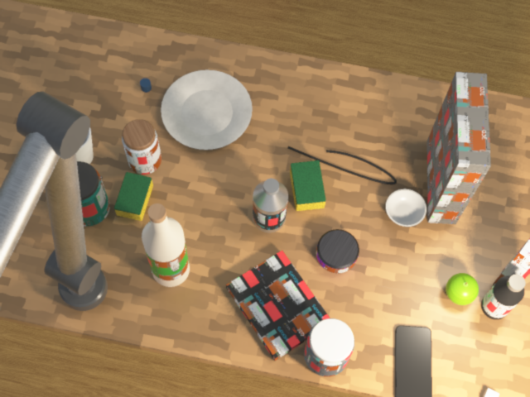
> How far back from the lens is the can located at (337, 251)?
1.73 meters.
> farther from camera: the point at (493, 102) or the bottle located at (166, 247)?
The point at (493, 102).
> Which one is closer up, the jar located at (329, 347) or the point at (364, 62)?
The jar located at (329, 347).
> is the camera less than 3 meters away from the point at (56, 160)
Yes.
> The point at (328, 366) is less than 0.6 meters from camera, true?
No.
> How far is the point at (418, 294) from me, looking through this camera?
1.74 meters.
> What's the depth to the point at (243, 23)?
2.88 meters.
